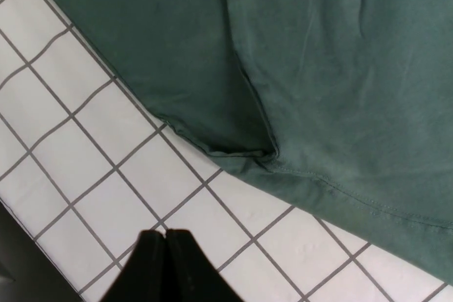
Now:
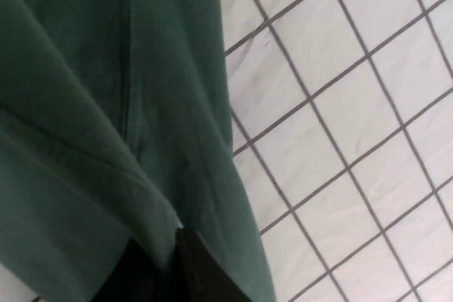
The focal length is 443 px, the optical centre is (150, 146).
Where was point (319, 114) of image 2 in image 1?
out of view
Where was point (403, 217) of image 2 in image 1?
out of view
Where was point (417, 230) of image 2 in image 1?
out of view
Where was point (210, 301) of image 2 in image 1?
on the gripper
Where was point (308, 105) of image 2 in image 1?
out of view
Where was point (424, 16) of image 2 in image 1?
out of view
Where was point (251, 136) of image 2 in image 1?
out of view
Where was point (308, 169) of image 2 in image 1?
out of view
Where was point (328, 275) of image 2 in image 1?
out of view
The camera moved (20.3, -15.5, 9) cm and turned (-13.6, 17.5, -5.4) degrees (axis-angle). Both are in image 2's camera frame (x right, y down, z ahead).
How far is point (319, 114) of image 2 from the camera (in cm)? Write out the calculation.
In image 1: out of view, so can't triangulate
Depth by eye: about 24.6 cm
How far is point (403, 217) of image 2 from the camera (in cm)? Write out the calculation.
In image 1: out of view, so can't triangulate
Depth by eye: about 27.1 cm
